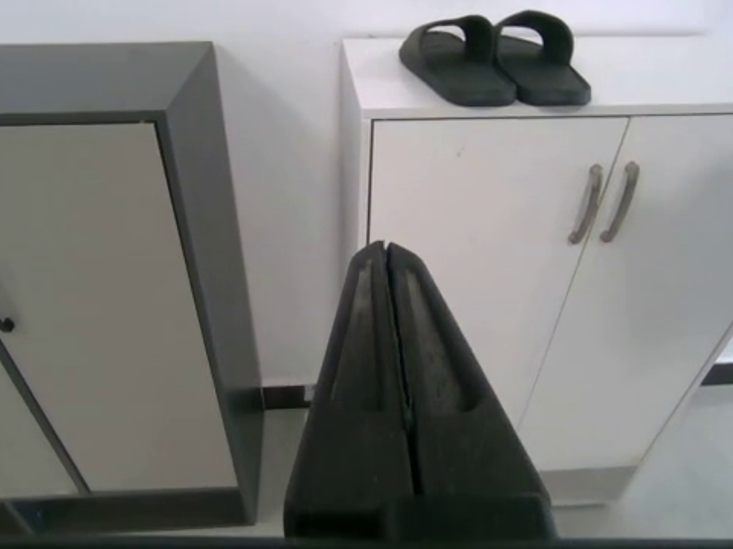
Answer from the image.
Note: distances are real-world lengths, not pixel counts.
[INFO] Distance (the spot at pixel (272, 99), the spot at pixel (300, 279)): 33.7 centimetres
[INFO] farther from camera (the spot at pixel (61, 224) vs the spot at pixel (272, 99)): the spot at pixel (272, 99)
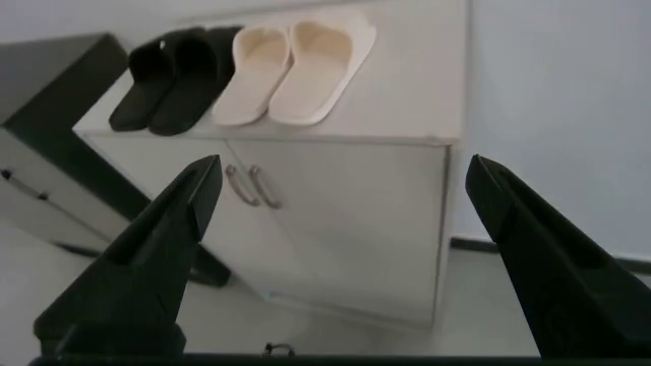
[INFO] Distance (the spot at pixel (534, 176), the spot at pixel (131, 108)): 75.4 centimetres
[INFO] farther from camera (the spot at pixel (481, 145) vs the spot at pixel (131, 108)): the spot at pixel (481, 145)
